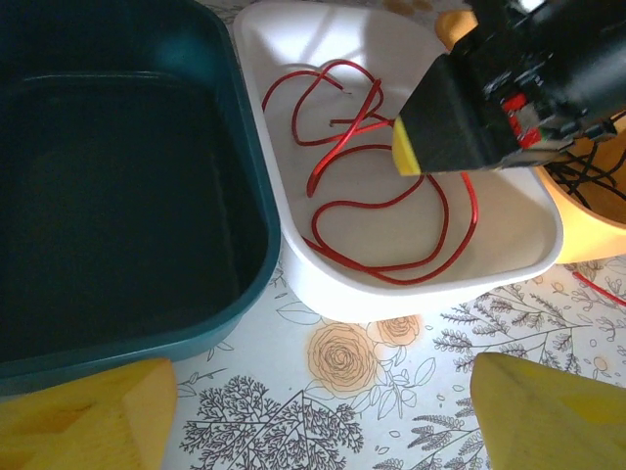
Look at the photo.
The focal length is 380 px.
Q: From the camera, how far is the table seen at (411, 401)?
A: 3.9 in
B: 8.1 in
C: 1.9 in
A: B: 8.1 in
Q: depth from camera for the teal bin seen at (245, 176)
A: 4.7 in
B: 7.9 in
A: B: 7.9 in
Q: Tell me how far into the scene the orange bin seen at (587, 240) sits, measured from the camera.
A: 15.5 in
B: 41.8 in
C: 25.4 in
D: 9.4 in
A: D: 9.4 in
